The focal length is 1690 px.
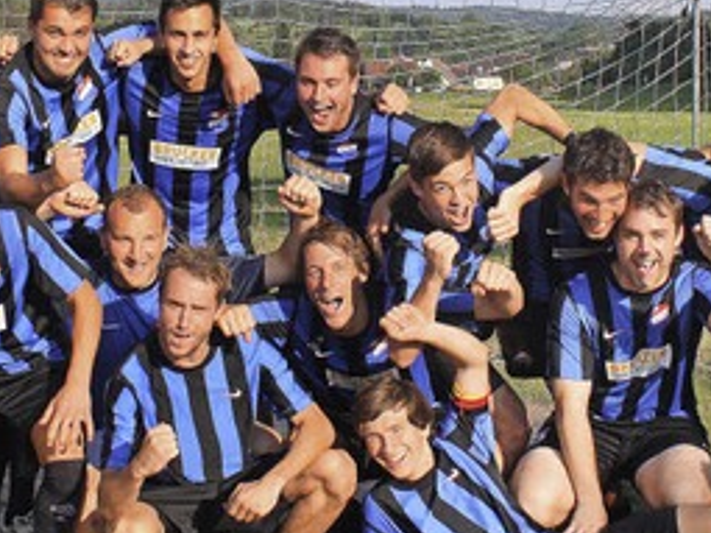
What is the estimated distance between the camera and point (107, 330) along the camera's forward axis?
4698 mm

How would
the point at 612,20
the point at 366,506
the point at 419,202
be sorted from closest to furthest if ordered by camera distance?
1. the point at 366,506
2. the point at 419,202
3. the point at 612,20

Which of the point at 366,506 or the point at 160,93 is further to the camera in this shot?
the point at 160,93

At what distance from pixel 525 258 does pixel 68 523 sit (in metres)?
1.75

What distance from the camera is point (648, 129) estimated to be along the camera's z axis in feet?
25.5

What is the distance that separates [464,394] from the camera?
14.3 ft

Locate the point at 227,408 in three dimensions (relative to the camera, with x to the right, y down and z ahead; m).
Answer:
(-0.33, 0.36, 4.33)

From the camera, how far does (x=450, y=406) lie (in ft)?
14.3

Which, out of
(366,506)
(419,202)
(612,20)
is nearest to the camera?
(366,506)

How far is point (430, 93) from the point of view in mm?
7890

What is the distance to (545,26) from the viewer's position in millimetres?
7668

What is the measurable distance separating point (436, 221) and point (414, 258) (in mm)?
139

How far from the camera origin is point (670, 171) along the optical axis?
5.12 metres

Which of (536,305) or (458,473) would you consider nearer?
(458,473)

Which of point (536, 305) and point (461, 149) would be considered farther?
point (536, 305)

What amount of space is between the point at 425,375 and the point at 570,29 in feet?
11.7

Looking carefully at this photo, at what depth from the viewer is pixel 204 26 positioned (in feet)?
16.3

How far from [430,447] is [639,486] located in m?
0.71

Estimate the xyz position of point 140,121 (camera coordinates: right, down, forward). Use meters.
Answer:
(-0.67, -0.45, 5.29)

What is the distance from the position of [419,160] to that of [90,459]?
1170mm

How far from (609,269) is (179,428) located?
3.98 feet

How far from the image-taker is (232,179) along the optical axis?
17.7 feet

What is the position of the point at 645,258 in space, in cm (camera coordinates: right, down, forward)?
(75, -2, 435)
